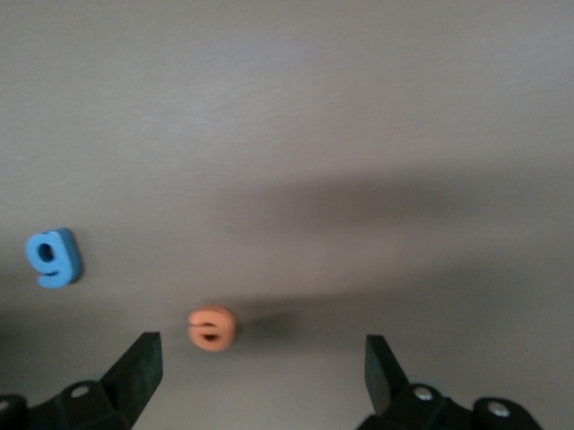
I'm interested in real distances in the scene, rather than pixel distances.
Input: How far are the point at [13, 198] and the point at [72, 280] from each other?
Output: 5.9 centimetres.
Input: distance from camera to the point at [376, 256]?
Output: 19.6 centimetres.
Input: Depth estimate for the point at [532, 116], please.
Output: 17.8 centimetres.
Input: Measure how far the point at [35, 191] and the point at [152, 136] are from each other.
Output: 7.9 centimetres.
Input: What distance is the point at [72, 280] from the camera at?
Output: 20.1 centimetres.
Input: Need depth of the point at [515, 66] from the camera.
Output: 17.5 centimetres.
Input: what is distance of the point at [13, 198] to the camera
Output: 20.1 centimetres.
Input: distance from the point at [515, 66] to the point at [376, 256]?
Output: 12.1 centimetres.
